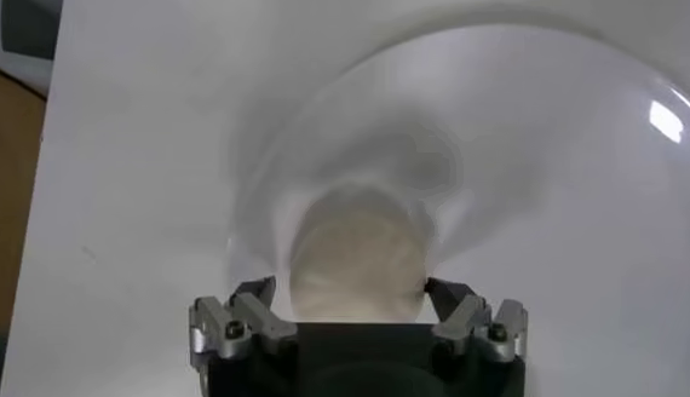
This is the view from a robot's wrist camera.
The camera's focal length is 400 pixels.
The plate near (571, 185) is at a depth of 9.7in.
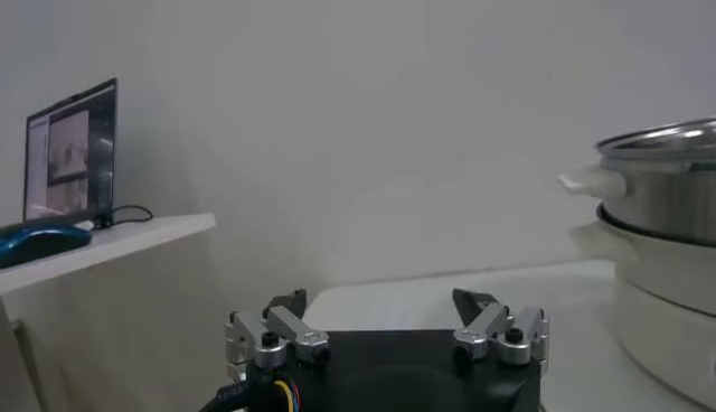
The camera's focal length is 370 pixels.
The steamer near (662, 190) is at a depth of 10.9in.
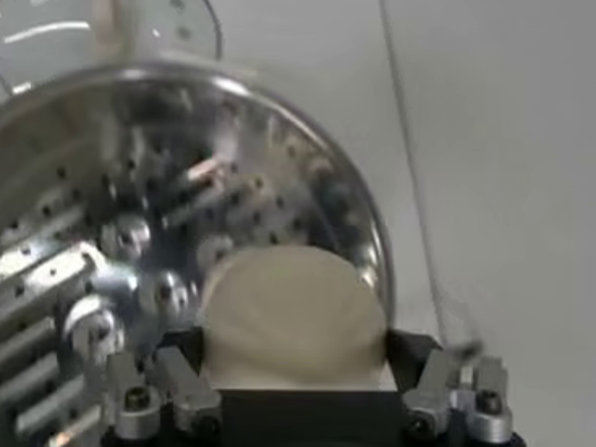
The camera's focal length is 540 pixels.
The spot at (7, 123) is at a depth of 13.3in.
